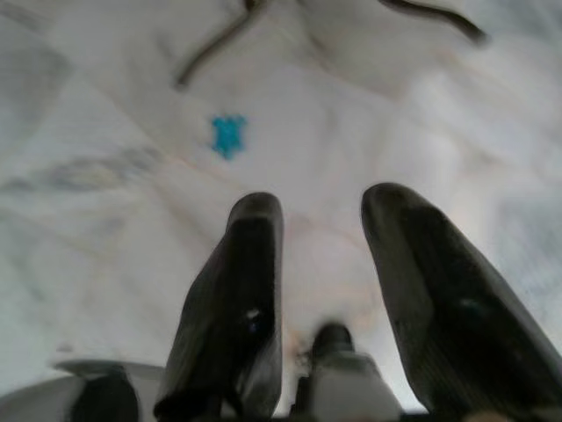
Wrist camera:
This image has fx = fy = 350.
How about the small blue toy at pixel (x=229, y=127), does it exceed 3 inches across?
no
